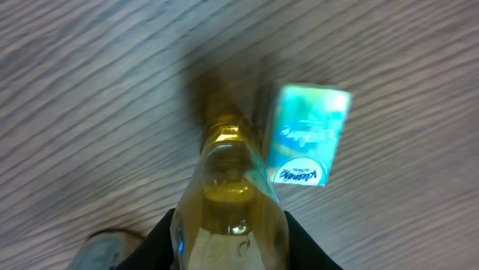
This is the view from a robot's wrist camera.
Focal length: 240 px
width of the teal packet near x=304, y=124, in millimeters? About 52 millimeters, judging by the image.
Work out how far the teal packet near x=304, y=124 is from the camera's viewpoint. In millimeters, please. 169 millimeters.
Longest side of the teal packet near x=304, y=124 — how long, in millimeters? About 74 millimeters.
